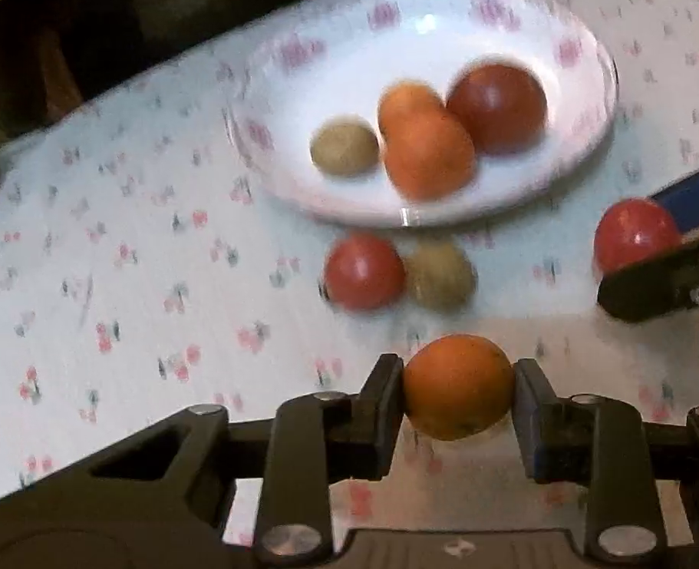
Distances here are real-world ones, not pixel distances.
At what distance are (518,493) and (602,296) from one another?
0.067 metres

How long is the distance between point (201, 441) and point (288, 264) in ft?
0.484

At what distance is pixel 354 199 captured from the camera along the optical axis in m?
0.234

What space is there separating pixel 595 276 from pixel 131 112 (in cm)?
28.2

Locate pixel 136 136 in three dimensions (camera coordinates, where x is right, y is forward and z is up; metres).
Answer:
(-0.127, 0.311, 0.082)

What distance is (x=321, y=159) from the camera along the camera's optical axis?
23.5 cm

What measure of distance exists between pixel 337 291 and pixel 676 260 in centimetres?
11.2

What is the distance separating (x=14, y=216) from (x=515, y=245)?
275 millimetres

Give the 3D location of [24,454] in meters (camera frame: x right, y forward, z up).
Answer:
(-0.134, 0.198, -0.070)

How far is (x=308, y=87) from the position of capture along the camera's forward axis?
11.18 inches

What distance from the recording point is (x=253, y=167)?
0.739ft

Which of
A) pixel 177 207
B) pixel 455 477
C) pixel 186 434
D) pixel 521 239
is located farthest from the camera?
pixel 177 207

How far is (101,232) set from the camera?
268mm

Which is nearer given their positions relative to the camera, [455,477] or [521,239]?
[455,477]

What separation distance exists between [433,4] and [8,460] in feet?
1.017

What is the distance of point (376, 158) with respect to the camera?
0.239 m

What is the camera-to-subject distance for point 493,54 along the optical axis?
0.906 feet

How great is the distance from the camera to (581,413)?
10.4 cm

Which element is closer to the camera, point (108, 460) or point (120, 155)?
point (108, 460)

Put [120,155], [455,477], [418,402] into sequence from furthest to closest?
[120,155]
[455,477]
[418,402]

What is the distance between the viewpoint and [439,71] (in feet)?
0.914

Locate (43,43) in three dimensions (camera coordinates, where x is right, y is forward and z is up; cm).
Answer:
(-23.2, 34.8, 16.5)

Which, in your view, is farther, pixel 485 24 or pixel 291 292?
pixel 485 24
